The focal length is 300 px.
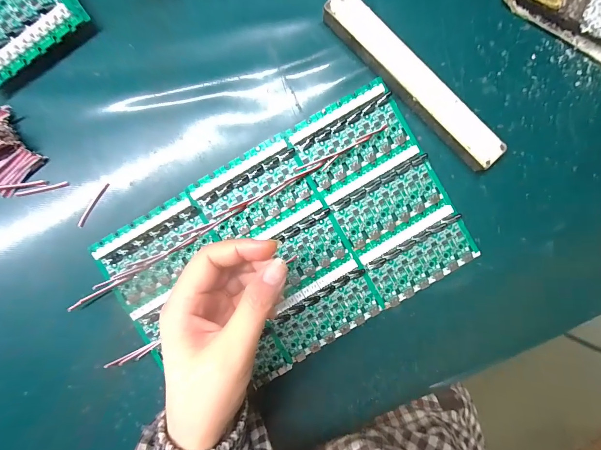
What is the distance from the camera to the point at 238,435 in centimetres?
18.9

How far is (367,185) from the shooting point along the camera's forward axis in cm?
27.0

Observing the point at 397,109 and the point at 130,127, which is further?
the point at 130,127

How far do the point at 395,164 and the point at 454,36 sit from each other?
5.21 inches

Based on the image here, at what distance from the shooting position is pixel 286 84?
0.884 feet

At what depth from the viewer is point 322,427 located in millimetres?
280

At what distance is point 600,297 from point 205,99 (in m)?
0.420

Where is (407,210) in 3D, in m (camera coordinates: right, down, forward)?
(0.099, -0.014, 0.275)

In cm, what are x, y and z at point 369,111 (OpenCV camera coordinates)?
(6.3, -10.4, 27.0)

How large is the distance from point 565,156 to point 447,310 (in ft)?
0.607

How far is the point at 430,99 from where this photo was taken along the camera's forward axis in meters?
0.257

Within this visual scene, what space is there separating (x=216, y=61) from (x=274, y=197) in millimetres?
136

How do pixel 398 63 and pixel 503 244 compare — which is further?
pixel 503 244

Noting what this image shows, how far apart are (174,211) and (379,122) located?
0.202m

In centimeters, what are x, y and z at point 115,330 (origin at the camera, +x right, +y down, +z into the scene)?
(-16.9, 9.6, 27.0)

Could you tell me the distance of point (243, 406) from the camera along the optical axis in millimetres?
207

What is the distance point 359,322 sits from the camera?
27.7 cm

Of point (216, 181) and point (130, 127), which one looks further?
point (130, 127)

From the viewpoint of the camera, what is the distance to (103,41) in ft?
0.845

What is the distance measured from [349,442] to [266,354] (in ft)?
0.333

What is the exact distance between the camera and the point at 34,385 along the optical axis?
10.69 inches
